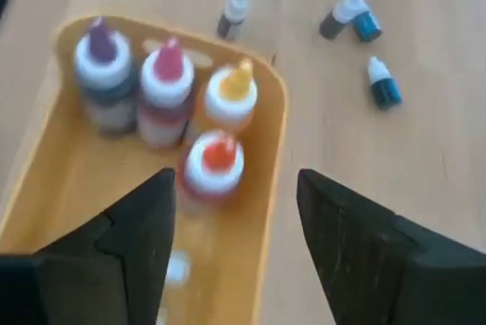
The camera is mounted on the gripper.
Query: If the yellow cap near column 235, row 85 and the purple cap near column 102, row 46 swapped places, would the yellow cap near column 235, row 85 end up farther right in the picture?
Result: no
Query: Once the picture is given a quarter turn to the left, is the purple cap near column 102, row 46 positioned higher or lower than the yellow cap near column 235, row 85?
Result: lower
